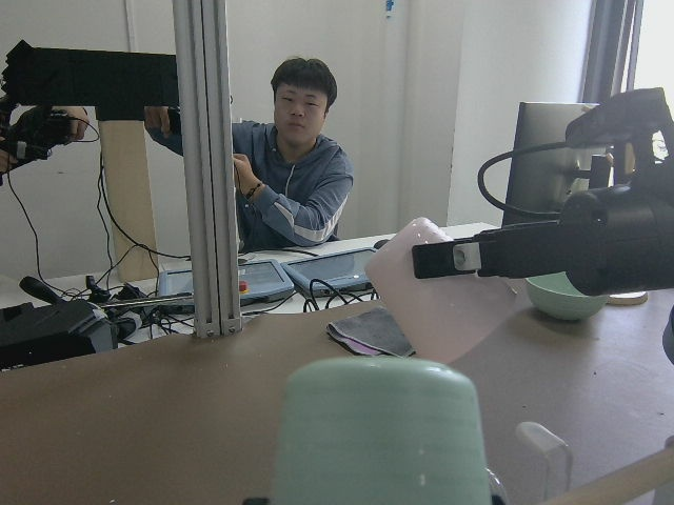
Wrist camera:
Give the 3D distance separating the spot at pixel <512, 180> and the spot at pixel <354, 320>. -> around 18.4 inches
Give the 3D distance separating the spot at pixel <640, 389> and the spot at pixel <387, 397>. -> around 25.5 inches
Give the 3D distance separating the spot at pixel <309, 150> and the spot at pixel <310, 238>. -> around 12.9 inches
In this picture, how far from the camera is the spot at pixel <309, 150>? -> around 63.4 inches
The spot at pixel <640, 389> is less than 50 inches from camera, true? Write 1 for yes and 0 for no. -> 1
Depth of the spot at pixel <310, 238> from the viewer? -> around 57.6 inches
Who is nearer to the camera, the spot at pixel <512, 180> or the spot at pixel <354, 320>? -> the spot at pixel <354, 320>
